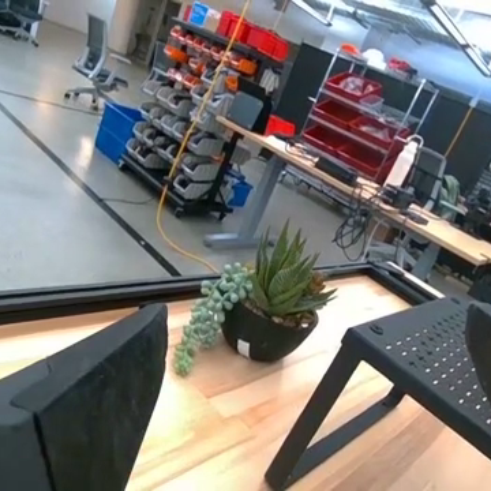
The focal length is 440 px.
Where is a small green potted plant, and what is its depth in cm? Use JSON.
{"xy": [259, 304], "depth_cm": 41.6}
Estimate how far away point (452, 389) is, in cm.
24.8
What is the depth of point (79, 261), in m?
2.177
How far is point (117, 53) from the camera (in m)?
5.042
